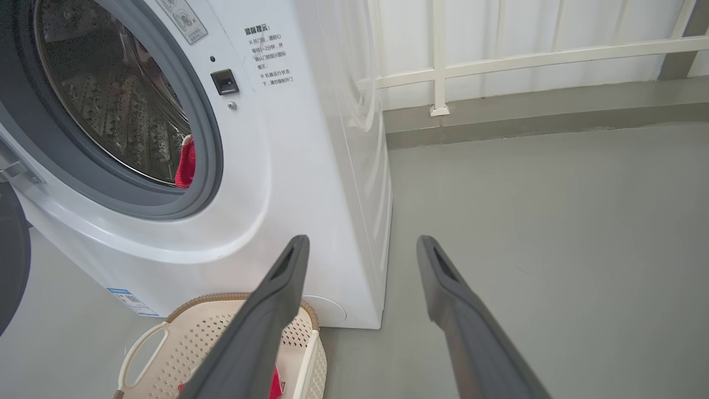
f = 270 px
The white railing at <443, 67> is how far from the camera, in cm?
101.3 cm
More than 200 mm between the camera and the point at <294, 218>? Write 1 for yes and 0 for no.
1
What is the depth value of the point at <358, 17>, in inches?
16.1 in
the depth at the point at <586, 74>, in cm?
105.0 cm
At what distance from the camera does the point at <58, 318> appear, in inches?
29.5 in
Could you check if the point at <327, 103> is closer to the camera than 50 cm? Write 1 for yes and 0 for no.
1
